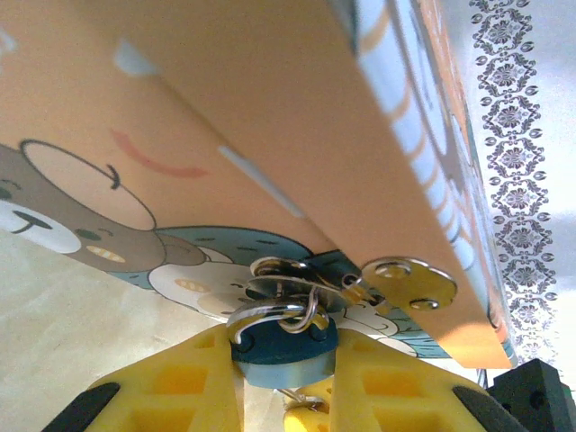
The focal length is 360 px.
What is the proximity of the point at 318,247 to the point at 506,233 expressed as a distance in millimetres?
578

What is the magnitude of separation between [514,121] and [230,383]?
58.5 cm

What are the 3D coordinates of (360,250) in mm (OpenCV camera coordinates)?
(13, 5, 58)

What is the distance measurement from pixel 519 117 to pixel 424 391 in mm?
568

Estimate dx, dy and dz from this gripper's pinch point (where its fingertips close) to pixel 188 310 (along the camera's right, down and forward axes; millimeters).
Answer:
(-32, -4, 25)

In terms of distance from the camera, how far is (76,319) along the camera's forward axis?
9.1 cm

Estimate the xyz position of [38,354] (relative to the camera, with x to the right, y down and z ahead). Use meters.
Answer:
(-0.058, 0.032, 0.083)

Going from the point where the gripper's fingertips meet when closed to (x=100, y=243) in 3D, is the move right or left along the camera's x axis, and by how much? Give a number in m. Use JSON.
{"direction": "left", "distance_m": 0.041}

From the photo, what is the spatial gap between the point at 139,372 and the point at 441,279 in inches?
2.32

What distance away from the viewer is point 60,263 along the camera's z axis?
8.9cm

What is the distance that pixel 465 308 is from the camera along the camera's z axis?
71 mm

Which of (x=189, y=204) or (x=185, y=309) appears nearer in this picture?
(x=189, y=204)

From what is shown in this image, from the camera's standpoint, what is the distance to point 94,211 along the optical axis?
2.58 inches

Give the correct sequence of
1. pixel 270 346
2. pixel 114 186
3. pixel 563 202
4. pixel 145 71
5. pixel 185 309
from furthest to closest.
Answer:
pixel 563 202, pixel 185 309, pixel 270 346, pixel 114 186, pixel 145 71

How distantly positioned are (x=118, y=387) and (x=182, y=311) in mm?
54

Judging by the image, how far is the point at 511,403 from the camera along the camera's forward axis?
5.35 inches

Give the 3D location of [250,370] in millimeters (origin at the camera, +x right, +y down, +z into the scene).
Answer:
(-7, 33, 76)

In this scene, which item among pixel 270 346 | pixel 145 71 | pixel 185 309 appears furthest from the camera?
pixel 185 309

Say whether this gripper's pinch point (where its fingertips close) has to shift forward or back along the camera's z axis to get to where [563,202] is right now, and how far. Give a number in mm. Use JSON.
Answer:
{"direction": "forward", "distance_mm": 395}

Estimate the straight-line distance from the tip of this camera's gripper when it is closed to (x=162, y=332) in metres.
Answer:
0.042

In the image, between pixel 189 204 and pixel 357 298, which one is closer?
pixel 189 204

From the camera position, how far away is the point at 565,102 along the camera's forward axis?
1.542 ft

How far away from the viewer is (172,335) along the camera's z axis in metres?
0.113

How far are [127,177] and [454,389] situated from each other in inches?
2.61

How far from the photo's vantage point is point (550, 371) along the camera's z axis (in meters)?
0.136

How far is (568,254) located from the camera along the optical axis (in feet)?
1.622
